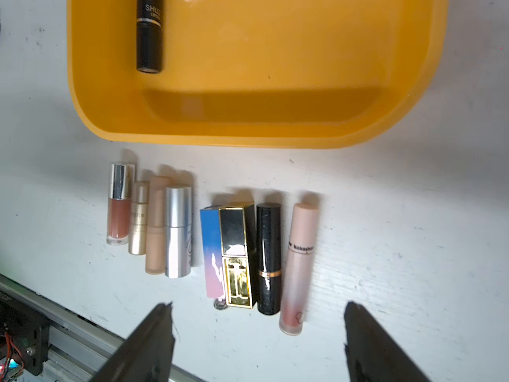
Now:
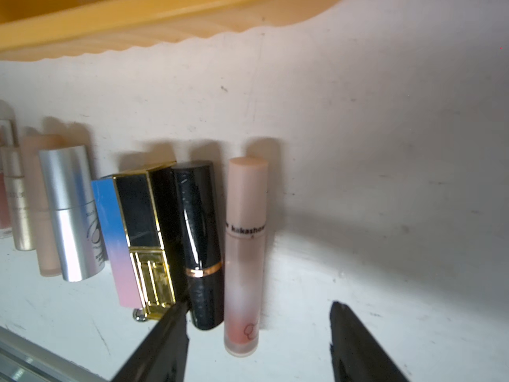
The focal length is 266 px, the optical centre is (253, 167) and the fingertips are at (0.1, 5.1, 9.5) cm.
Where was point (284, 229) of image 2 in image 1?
[323, 251]
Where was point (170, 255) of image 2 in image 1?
[250, 262]
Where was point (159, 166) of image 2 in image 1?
[245, 204]
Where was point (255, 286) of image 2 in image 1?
[305, 286]
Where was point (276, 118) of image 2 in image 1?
[323, 181]
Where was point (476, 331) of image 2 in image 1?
[445, 324]
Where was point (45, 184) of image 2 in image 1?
[164, 210]
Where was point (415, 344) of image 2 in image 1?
[407, 332]
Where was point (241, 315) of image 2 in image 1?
[294, 306]
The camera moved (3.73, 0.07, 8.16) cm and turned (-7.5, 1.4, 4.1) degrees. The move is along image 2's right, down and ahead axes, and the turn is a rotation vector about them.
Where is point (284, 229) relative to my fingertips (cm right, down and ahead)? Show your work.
In image 1: (323, 251)
Lens distortion: small
With the camera's turn undone = (323, 251) rotated by (7.5, -1.4, -4.1) degrees = (318, 209)
Parallax in x = 318 - 284 = 34 px
Pixels from centre = 318 - 253 = 65 px
Depth = (focal length · move right - pixels from centre · move ahead) / parallax = (266 · 3.73 - 65 · 8.16) / 34 = (992.18 - 530.4) / 34 = 461.78 / 34 = 13.6 cm
Right of the camera ≈ 1.6 cm
Down from the camera ≈ 3.0 cm
From the fingertips = (right, down, depth) - fingertips = (1.6, 3.0, 13.6) - (0.1, 5.1, 9.5) = (1.5, -2.1, 4.1) cm
Between the fingers? no
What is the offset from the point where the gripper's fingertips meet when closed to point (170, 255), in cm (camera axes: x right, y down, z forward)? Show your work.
In image 1: (250, 262)
Lens distortion: small
With the camera's turn undone = (250, 262) rotated by (7.5, -1.4, -4.1) degrees = (249, 225)
Parallax in x = 249 - 170 = 79 px
Pixels from centre = 249 - 253 = -4 px
Depth = (focal length · move right - pixels from centre · move ahead) / parallax = (266 · 3.73 - (-4) · 8.16) / 79 = (992.18 - (-32.64)) / 79 = 1024.82 / 79 = 13.0 cm
Right of the camera ≈ -4.0 cm
Down from the camera ≈ 4.0 cm
From the fingertips = (right, down, depth) - fingertips = (-4.0, 4.0, 13.0) - (0.1, 5.1, 9.5) = (-4.1, -1.1, 3.5) cm
Between the fingers? no
